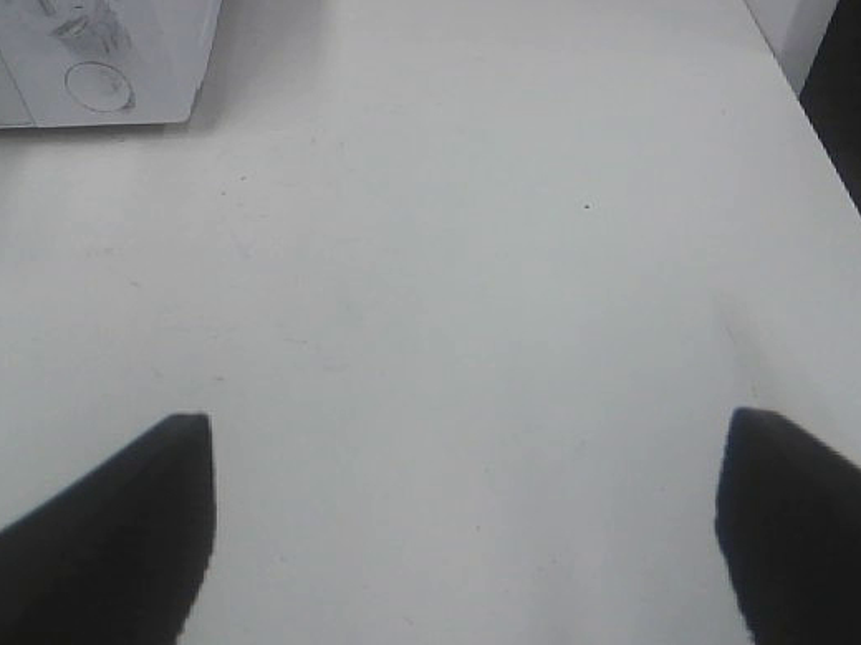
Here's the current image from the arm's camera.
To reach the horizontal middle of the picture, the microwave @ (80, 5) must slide right.
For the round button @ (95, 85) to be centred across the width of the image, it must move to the right.
